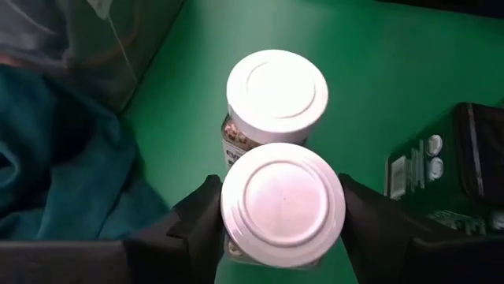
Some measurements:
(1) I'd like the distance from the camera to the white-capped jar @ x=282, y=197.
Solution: 88 mm
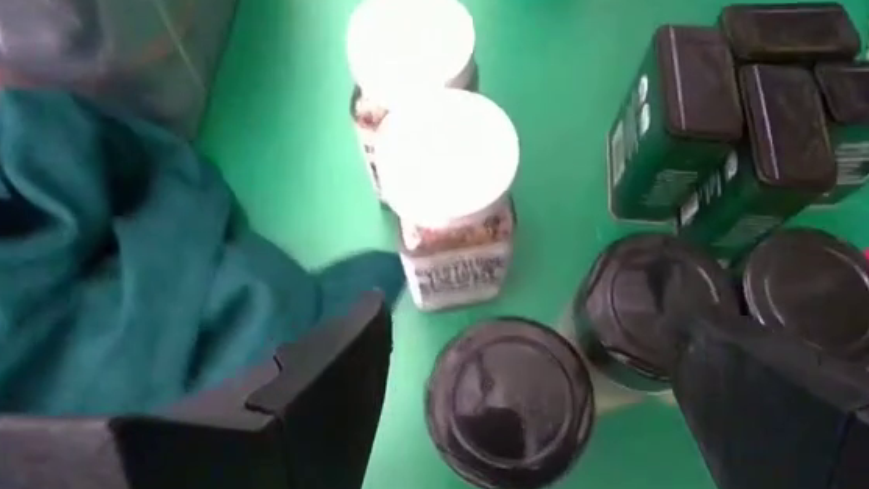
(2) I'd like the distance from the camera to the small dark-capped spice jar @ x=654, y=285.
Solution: 145 mm
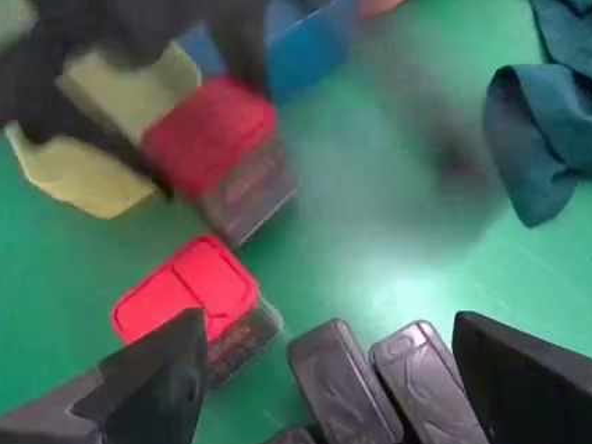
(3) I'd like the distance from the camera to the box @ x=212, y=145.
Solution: 218 mm
